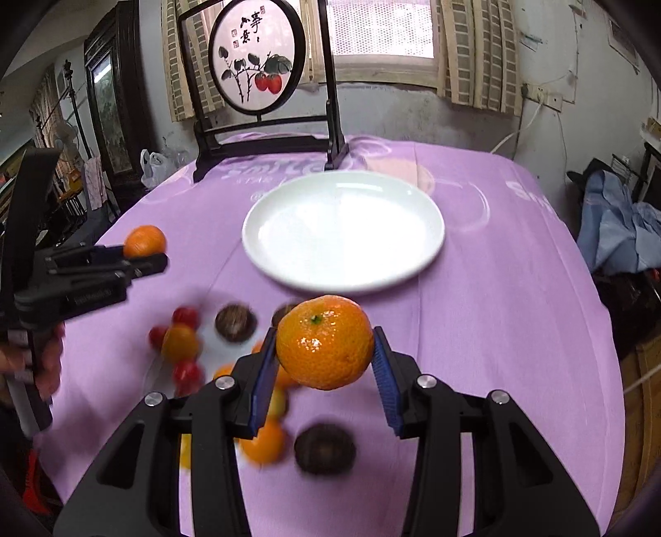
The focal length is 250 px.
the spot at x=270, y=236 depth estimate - 331 mm
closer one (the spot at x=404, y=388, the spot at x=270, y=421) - the spot at x=404, y=388
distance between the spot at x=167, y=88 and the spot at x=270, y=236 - 1247 mm
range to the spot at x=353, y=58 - 780 mm
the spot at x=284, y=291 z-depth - 273 mm
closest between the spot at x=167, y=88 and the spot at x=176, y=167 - the spot at x=167, y=88
